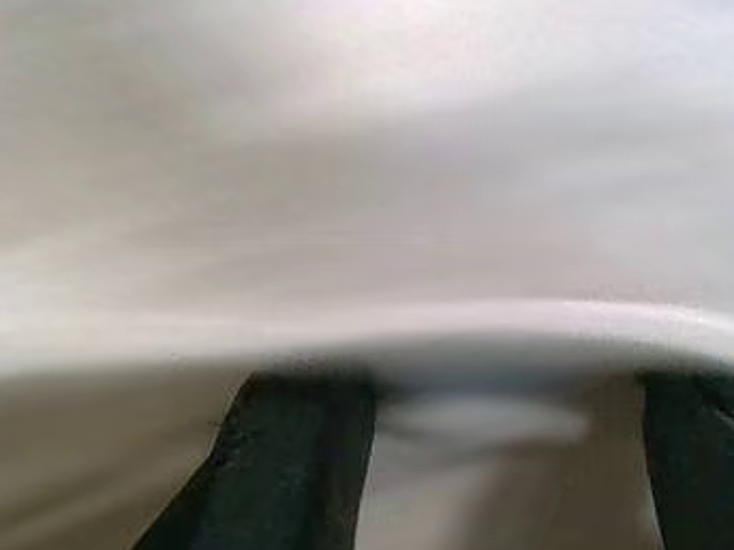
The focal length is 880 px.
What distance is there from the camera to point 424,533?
0.097m

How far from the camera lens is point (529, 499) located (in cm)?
9.6

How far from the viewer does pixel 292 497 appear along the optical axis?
0.066 meters

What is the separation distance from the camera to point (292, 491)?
2.63 inches

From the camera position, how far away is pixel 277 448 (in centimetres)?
7.1

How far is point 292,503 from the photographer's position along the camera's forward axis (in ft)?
0.216

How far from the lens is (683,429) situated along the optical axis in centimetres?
7.8

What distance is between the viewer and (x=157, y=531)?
6.7 cm

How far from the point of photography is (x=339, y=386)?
0.079 metres
